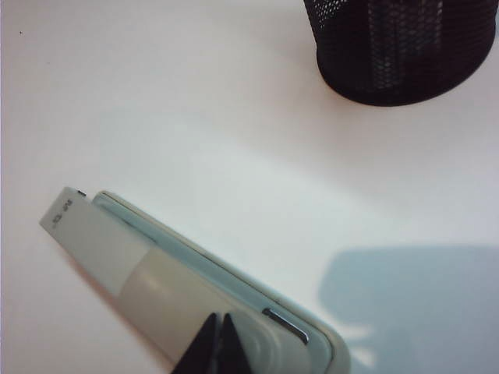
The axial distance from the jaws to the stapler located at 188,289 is 0.020 m.
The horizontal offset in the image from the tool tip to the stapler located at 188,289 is 0.013 m left.
